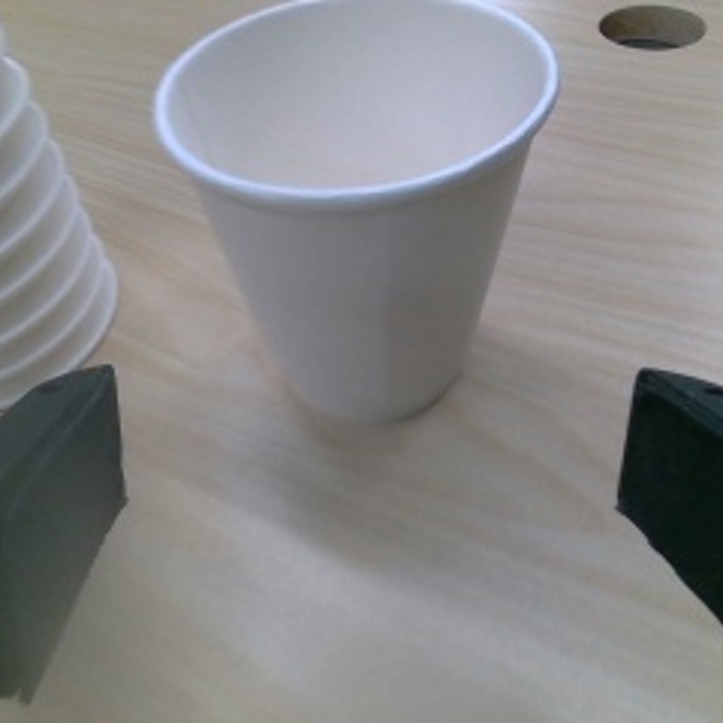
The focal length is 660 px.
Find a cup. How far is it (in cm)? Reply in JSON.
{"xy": [369, 197], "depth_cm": 12.6}
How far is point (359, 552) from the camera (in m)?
0.171
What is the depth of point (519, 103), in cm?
16.1
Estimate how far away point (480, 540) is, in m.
0.170
